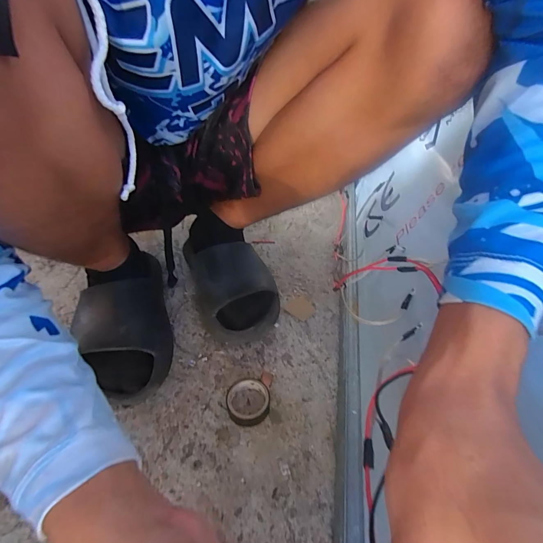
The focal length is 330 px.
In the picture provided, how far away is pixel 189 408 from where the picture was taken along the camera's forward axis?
39.2 cm

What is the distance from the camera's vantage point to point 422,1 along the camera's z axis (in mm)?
208

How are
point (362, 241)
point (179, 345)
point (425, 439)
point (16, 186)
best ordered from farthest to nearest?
point (362, 241) > point (179, 345) > point (16, 186) > point (425, 439)

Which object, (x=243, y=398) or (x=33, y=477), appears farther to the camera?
(x=243, y=398)

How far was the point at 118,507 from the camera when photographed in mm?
141

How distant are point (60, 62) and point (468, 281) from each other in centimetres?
23.6

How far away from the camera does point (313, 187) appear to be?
1.182 ft

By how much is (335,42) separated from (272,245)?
0.41 m

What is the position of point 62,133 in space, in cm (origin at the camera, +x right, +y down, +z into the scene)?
(-12.0, -8.0, 18.8)

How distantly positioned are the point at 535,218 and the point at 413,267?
152 mm

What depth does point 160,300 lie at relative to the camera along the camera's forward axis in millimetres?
493

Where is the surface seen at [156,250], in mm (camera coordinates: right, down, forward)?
(-218, -40, 622)

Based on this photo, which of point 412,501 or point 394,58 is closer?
point 412,501

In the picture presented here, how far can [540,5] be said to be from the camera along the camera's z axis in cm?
18.0

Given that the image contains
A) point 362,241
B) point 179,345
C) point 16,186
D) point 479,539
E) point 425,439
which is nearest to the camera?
point 479,539

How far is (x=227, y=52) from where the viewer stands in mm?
239

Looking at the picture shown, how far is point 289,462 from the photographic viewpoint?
349 millimetres

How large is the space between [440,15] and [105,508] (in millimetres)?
324

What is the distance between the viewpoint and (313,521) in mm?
311

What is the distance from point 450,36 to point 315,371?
362 mm

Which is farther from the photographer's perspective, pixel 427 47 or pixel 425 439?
pixel 427 47

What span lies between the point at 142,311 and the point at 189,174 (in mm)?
195

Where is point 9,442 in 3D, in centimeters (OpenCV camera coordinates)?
(-12.8, 8.4, 16.0)
